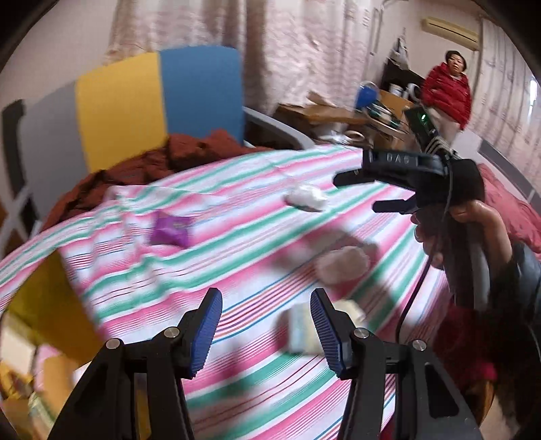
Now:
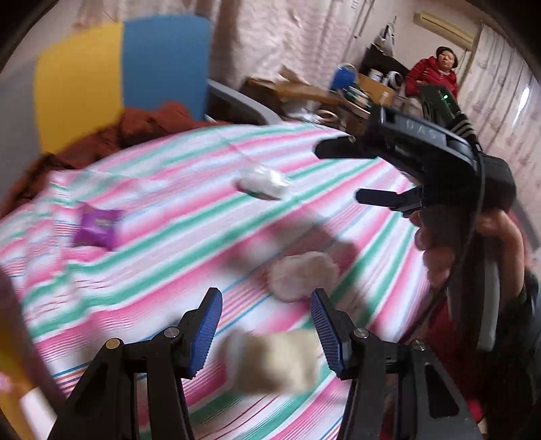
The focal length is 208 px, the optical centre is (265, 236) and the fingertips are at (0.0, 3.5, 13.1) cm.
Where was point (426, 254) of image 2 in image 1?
[424, 245]
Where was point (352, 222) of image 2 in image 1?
[381, 228]
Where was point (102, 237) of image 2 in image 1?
[178, 237]
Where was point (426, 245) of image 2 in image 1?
[422, 238]
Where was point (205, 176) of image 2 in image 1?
[258, 192]
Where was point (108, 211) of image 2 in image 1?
[181, 217]
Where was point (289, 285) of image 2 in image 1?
[331, 272]
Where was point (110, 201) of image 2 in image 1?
[179, 210]
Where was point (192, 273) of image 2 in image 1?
[257, 264]
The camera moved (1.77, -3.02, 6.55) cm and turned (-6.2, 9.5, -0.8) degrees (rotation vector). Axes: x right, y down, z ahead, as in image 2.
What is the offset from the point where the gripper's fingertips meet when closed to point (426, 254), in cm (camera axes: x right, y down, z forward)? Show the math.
Same point in image 1: (424, 245)
Lens distortion: too large to triangulate
Depth by eye ≈ 13.0 cm
Right of the camera ≈ 12.9 cm
Down from the camera ≈ 1.5 cm
From the fingertips = (right, down, depth) - fingertips = (12.9, 1.5, 13.0) - (0.0, 3.5, 13.1) = (12.9, -2.0, -0.1) cm
Between the fingers? no
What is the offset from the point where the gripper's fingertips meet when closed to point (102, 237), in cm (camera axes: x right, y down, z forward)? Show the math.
Same point in image 1: (178, 237)
Lens distortion: too large to triangulate
Depth by eye ≈ 18.0 cm
Right of the camera ≈ -18.1 cm
Down from the camera ≈ 0.2 cm
From the fingertips = (right, down, depth) - fingertips = (-18.1, 0.2, 18.0) - (0.0, 3.5, 13.1) = (-18.1, -3.3, 4.9) cm
Between the fingers? no
